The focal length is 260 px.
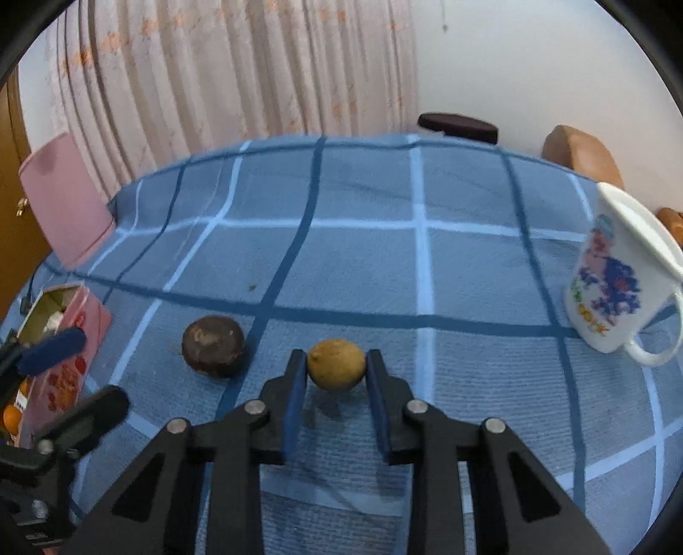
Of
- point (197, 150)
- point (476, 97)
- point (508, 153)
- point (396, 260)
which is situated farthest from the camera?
point (476, 97)

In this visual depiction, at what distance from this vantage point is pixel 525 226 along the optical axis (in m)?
0.19

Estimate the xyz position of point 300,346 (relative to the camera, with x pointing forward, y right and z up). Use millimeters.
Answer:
(151, -19, -31)

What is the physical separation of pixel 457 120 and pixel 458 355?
2.02 m

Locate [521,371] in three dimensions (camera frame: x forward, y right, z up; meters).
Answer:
(0.118, 0.109, -0.046)

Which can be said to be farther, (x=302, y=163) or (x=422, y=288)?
(x=302, y=163)

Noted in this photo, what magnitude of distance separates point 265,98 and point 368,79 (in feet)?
2.94

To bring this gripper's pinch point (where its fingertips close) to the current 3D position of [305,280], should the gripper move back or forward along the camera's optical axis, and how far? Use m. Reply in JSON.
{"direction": "forward", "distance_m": 0.058}

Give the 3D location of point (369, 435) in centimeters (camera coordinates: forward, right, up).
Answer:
(11.0, 1.7, -6.8)

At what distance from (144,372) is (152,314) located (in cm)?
5.6

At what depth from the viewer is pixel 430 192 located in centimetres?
22.3

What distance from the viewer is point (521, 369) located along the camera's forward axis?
4.70 inches

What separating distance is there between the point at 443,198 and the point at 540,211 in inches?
4.08

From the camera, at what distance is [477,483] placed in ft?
0.18

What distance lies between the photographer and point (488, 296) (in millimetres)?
157

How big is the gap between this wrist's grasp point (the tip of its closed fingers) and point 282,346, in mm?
39

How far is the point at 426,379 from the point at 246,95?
132.1 cm

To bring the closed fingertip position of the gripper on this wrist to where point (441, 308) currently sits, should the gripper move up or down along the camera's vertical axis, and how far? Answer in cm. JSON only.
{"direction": "up", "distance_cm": 2.7}

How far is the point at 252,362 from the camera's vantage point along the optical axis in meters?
0.15

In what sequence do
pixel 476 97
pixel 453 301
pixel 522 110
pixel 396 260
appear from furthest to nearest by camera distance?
pixel 476 97, pixel 522 110, pixel 396 260, pixel 453 301

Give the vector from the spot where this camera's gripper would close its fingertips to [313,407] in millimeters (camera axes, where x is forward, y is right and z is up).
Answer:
(-5, -12, -23)

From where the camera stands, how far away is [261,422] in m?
0.07

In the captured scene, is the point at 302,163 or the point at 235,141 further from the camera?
the point at 235,141

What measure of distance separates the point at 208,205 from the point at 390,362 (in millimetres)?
273

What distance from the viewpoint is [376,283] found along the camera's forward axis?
0.18 m

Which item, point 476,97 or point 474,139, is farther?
point 476,97

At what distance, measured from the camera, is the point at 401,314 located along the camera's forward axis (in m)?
0.15
